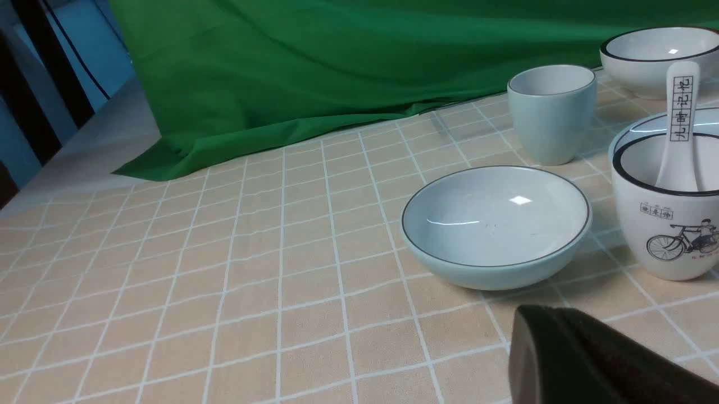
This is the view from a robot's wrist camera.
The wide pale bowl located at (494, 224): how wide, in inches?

about 4.7 inches

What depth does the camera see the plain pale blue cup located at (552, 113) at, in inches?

about 16.8 inches

